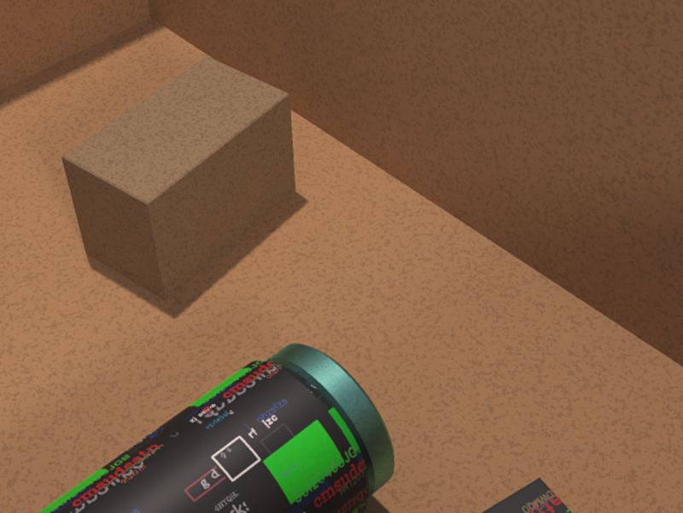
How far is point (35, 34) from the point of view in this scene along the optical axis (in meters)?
0.696

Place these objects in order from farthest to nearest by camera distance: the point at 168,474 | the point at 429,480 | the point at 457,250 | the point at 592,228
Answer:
1. the point at 457,250
2. the point at 592,228
3. the point at 429,480
4. the point at 168,474

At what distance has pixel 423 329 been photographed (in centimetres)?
55.1

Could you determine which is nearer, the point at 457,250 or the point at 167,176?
the point at 167,176

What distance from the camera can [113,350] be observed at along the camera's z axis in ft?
1.787

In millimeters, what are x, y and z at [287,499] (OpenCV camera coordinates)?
(-20, 90, 409)

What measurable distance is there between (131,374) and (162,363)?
0.051 ft

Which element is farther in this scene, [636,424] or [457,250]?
[457,250]

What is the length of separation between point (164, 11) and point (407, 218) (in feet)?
0.807

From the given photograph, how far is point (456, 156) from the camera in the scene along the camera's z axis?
57.9 centimetres

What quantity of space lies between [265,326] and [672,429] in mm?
201

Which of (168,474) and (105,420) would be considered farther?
(105,420)

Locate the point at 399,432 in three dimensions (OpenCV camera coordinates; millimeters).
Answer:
(26, 81, 507)

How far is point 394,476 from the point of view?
490 mm

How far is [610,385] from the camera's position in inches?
20.63

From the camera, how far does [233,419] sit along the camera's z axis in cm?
41.8

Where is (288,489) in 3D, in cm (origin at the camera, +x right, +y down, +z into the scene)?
(-2.0, 8.6, 41.0)

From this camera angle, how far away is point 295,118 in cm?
67.3

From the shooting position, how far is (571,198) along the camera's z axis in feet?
1.737

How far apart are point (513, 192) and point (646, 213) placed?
0.267ft

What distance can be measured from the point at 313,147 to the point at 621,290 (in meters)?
0.208

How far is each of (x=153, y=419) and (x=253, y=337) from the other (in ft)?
0.219

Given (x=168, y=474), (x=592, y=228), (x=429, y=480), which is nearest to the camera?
(x=168, y=474)
